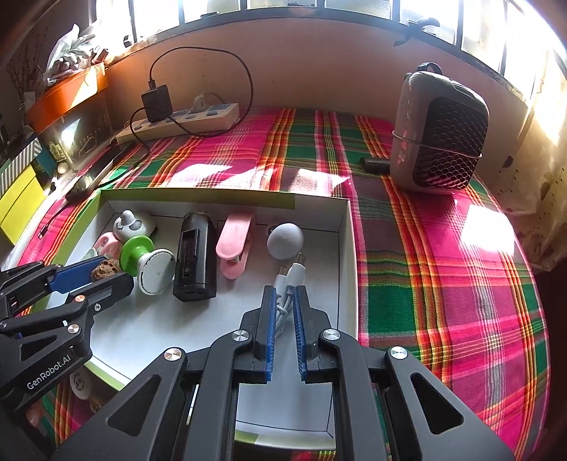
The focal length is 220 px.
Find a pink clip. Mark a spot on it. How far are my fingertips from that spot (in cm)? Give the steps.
Where the fingertips would meet: at (283, 298), depth ~ 12.9 cm
Pink clip: at (235, 242), depth ~ 13.4 cm
Forward = object depth - fingertip depth = 13.4 - 12.9 = 0.5 cm
Right of the fingertips ~ -3.0 cm
Down from the fingertips ~ -3.4 cm
Total distance = sqrt(forward**2 + right**2 + down**2) = sqrt(0.5**2 + (-3.0)**2 + (-3.4)**2) = 4.6 cm
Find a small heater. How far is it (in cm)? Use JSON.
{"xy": [442, 119], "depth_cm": 13.3}
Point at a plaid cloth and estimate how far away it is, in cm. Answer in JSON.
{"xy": [447, 287], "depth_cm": 13.5}
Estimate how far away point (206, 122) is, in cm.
29.5
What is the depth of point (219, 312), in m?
0.13
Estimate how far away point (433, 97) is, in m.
0.12
